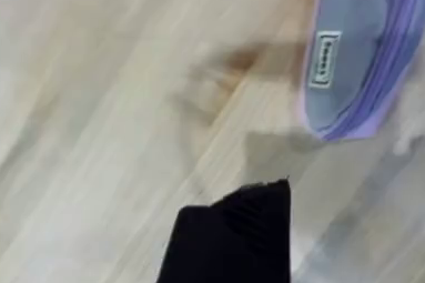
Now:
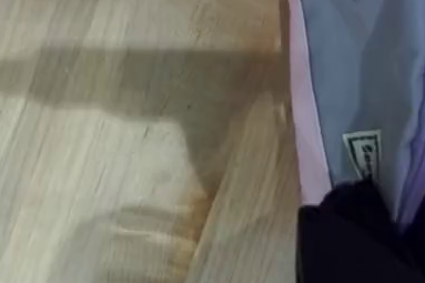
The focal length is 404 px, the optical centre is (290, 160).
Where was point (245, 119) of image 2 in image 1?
[282, 20]
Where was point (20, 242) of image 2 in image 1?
[133, 61]
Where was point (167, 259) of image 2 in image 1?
[209, 99]
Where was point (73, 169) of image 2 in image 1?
[171, 25]
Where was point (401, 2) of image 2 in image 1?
out of view
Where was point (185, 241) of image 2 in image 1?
[224, 92]
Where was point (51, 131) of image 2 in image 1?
out of view
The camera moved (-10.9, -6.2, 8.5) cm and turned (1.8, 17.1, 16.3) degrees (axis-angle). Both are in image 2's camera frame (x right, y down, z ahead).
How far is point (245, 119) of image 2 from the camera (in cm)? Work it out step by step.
In image 1: (282, 20)
Lens distortion: small
Without the rotation = (282, 20) rotated by (-1.8, -17.1, -16.3) degrees = (119, 51)
Disparity in x = 119 - 245 = -126 px
Pixels from centre = 119 - 290 = -171 px
Depth = (focal length × move right - pixels from centre × move ahead) / disparity = (404 × (-10.9) - (-171) × 8.5) / (-126) = (-4403.6 - (-1453.5)) / (-126) = -2950.1 / (-126) = 23.4 cm
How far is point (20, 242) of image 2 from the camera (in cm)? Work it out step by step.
In image 1: (133, 61)
Lens distortion: small
Without the rotation = (133, 61) rotated by (-1.8, -17.1, -16.3) degrees = (-52, 132)
Disparity in y = 132 - 242 = -110 px
Pixels from centre = 132 - 160 = -28 px
Depth = (focal length × move down - pixels from centre × move ahead) / disparity = (404 × (-6.2) - (-28) × 8.5) / (-110) = (-2504.8 - (-238)) / (-110) = -2266.8 / (-110) = 20.6 cm
